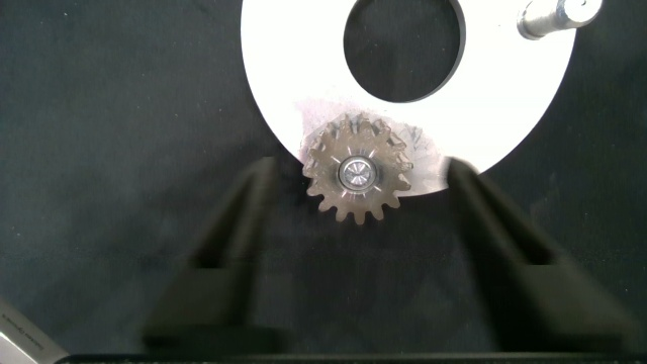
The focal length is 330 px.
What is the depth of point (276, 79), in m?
0.140
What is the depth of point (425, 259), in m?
0.172
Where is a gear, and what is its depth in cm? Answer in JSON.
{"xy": [358, 163], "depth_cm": 11.7}
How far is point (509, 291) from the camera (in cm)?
7.8
